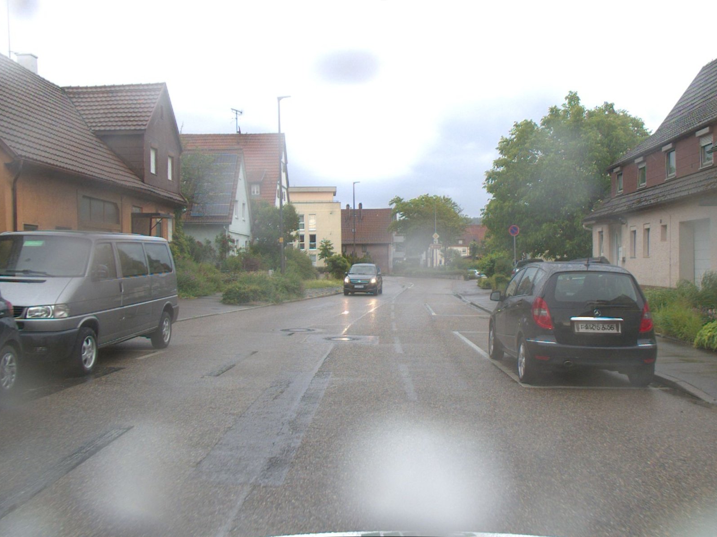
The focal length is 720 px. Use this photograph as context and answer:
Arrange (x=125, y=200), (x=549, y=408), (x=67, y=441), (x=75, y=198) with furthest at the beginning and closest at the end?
1. (x=125, y=200)
2. (x=75, y=198)
3. (x=549, y=408)
4. (x=67, y=441)

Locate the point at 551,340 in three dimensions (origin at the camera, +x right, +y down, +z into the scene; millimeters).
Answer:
(2479, 880, 9209)

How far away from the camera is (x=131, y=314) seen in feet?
36.4

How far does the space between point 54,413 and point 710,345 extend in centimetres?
1052

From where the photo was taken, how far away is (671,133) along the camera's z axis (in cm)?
2465

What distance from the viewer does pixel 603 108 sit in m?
37.2

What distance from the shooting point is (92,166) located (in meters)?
24.5

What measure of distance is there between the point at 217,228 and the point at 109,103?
14752 millimetres

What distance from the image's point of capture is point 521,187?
119 feet

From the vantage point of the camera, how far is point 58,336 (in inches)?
362

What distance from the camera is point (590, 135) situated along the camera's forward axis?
33.9 meters

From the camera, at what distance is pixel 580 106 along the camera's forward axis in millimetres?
34794

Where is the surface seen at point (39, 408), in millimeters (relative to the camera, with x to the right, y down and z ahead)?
(-3339, 1399, 7698)

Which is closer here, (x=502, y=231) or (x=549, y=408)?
(x=549, y=408)

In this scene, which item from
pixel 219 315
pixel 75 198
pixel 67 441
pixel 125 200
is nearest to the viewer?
pixel 67 441

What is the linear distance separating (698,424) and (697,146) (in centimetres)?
1656

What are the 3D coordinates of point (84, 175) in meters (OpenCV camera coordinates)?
(-8.49, -2.74, 22.70)

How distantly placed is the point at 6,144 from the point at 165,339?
898cm

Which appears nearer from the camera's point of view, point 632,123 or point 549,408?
point 549,408

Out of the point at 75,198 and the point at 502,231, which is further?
the point at 502,231

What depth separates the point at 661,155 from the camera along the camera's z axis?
80.7 feet

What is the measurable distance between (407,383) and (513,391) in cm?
137

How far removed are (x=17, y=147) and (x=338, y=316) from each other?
31.6 ft
